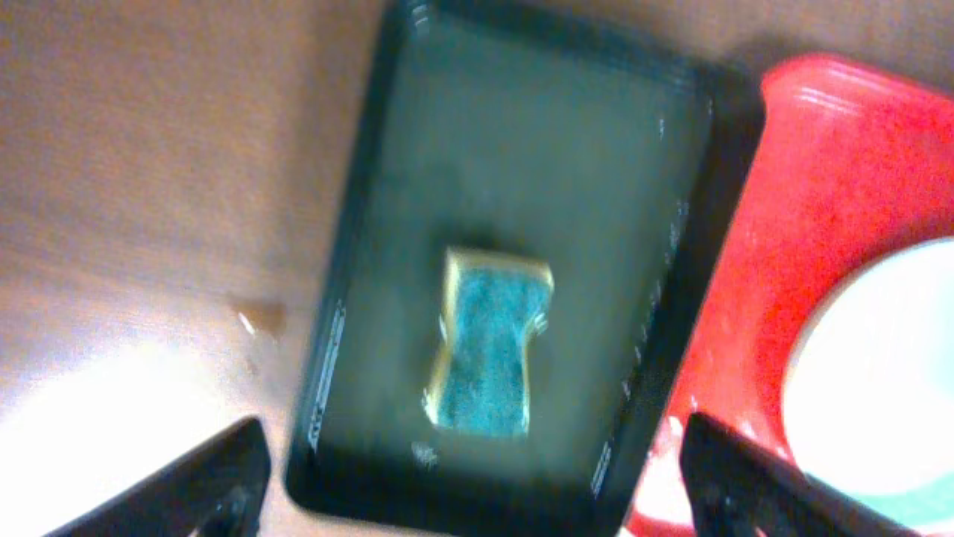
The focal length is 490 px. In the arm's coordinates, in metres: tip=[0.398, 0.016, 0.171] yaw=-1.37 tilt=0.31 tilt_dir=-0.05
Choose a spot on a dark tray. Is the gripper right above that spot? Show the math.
Dark tray: at (555, 148)
Where the gripper would land: (452, 287)
Error right in the picture: about 0.057 m
Error up in the picture: about 0.073 m
Picture right, in the arm's axes = (cos(yaw), sin(yaw)) = (cos(-1.37), sin(-1.37)) = (0.199, -0.980)
Picture up, in the arm's axes = (-sin(yaw), cos(yaw)) = (0.980, 0.199)
Move = error right * picture right + error up * picture up = 0.057 * (0.199, -0.980) + 0.073 * (0.980, 0.199) = (0.083, -0.041) m
Goal = tip + move = (0.398, 0.016) + (0.083, -0.041) = (0.481, -0.025) m
Length of the move = sqrt(0.083^2 + (-0.041)^2) = 0.093 m
Lined up (within 0.02 m)? 0.093 >= 0.02, so no
